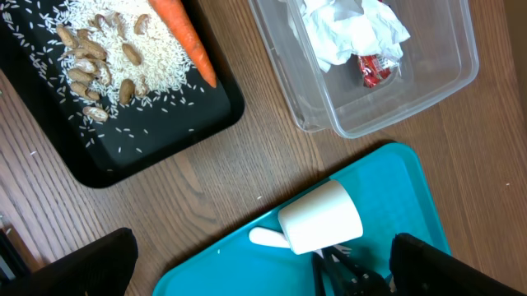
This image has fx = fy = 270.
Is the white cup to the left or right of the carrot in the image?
right
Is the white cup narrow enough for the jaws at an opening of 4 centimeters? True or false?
false
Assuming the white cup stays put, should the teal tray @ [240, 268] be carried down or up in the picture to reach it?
up
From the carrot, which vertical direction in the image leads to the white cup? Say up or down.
down
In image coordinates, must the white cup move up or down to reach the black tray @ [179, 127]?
up
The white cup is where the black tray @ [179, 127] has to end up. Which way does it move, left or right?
right
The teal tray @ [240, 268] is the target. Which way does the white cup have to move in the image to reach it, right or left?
left
